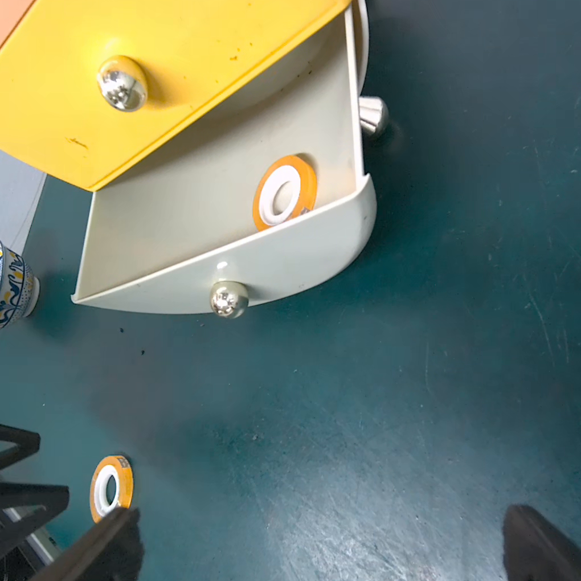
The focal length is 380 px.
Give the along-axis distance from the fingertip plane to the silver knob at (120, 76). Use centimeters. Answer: 15.3 centimeters ahead.
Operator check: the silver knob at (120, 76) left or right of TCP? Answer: Left, I think.
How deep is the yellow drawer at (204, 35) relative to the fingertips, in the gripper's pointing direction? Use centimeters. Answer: Roughly 15.7 centimeters.
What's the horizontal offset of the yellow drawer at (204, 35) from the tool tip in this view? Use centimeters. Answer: 5.5 centimeters to the left, more or less.
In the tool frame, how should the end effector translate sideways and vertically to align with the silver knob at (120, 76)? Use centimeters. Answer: Move the gripper 9.7 centimeters to the left and 10.3 centimeters up.
